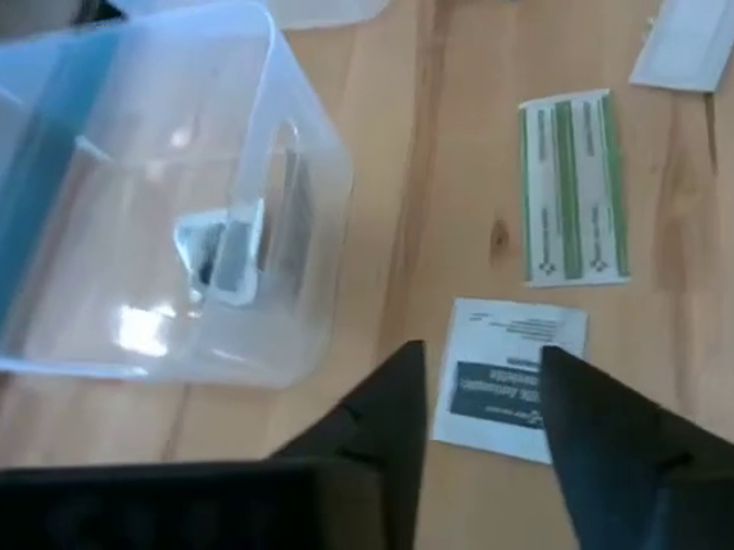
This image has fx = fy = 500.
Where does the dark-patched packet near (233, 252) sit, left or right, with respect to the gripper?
left
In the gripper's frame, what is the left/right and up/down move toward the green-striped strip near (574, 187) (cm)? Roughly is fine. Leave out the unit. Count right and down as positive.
(4, -2)
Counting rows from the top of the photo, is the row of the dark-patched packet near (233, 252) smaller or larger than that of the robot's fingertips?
smaller
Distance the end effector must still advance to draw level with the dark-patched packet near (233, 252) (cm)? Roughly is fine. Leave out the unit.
5
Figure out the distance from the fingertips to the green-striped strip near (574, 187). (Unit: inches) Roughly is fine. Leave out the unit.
5
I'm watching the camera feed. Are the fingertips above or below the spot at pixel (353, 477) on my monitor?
above
